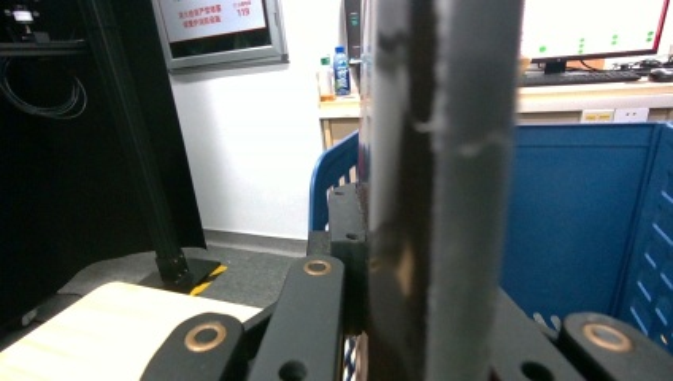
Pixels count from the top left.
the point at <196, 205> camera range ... 153 centimetres.
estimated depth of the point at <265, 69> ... 144 centimetres.
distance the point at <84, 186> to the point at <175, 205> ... 35 centimetres.
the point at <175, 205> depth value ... 154 centimetres.
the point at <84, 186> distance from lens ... 141 centimetres.
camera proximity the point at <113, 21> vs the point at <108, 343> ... The point at <108, 343>.
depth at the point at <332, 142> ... 149 centimetres.
